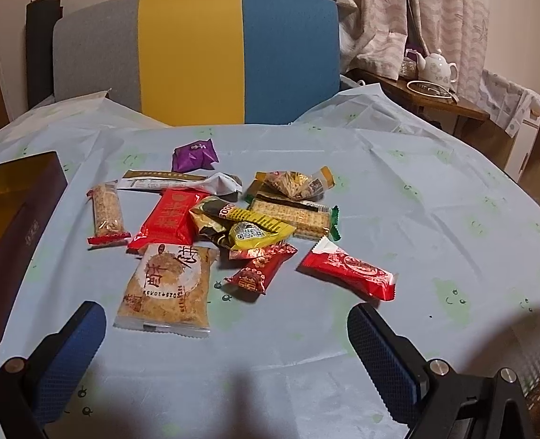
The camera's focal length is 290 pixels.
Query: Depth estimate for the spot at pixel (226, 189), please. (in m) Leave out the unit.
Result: 0.343
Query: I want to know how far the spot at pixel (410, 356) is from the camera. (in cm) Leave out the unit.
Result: 7.5
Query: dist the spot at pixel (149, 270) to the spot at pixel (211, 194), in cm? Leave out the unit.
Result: 15.1
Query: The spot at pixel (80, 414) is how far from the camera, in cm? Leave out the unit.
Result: 13.5
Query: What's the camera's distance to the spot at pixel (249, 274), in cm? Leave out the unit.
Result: 23.7
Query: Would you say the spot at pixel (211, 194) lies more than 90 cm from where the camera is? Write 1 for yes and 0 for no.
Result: 0
